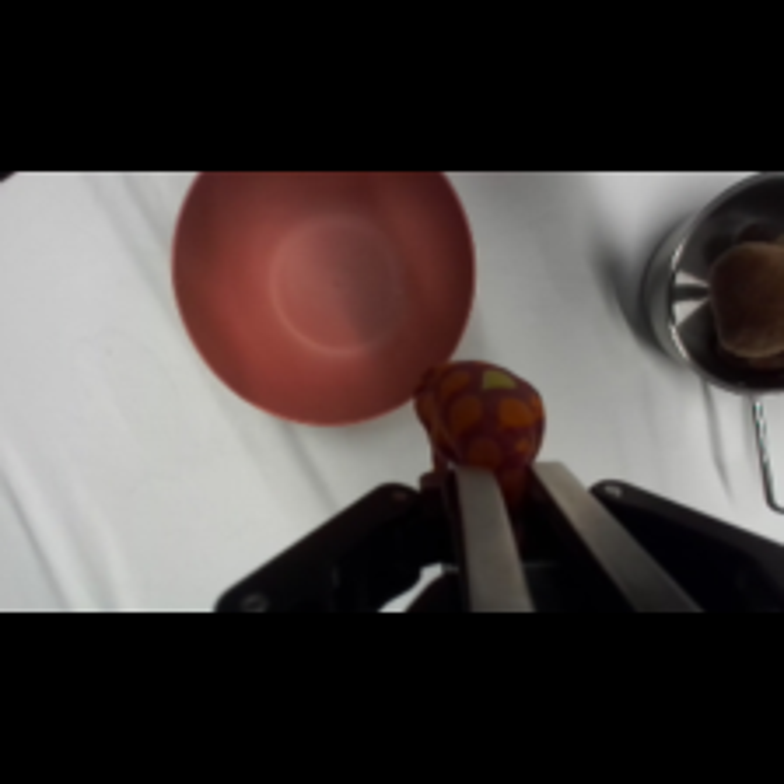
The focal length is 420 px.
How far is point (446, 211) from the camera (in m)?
0.246
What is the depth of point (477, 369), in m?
0.143
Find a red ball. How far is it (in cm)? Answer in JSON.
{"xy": [481, 414], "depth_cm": 12.5}
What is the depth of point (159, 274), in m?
0.301
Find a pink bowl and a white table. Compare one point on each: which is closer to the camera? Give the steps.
Pink bowl: pixel (323, 288), depth ≈ 29.9 cm
White table: pixel (106, 474), depth ≈ 33.0 cm
Compare the depths: 29.9 < 33.0
Closer: pink bowl
